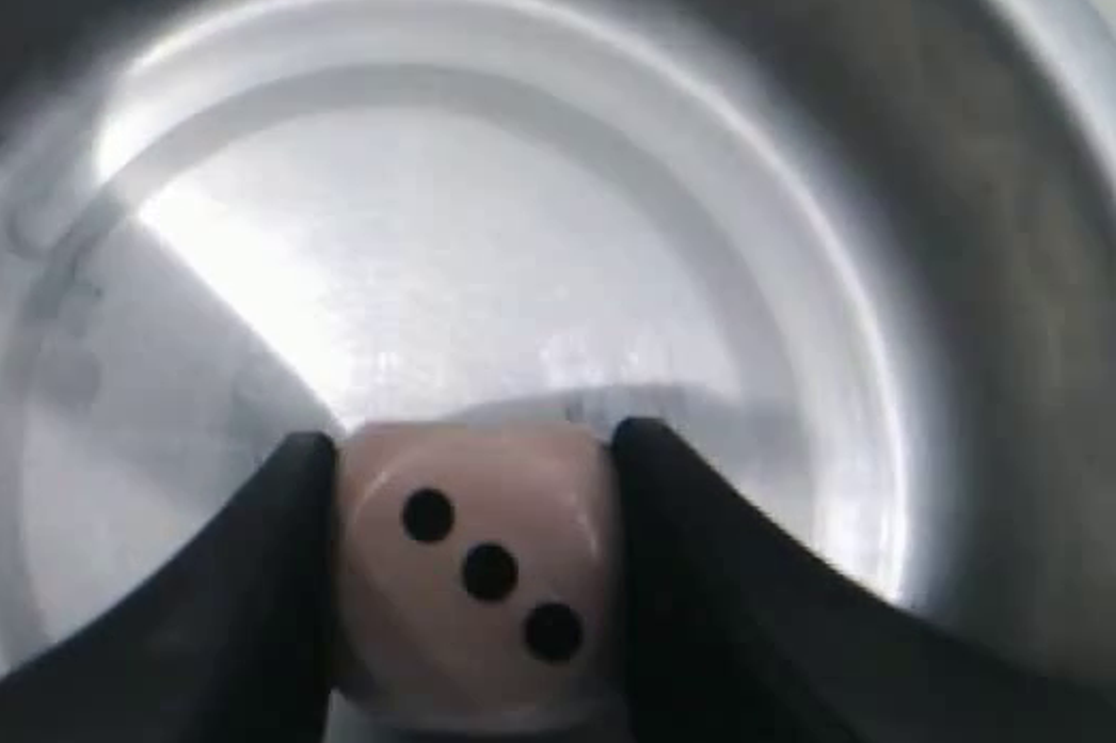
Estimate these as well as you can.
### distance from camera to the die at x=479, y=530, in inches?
About 4.2 inches.

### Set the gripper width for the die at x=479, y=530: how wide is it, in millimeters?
My estimate is 28 millimeters.

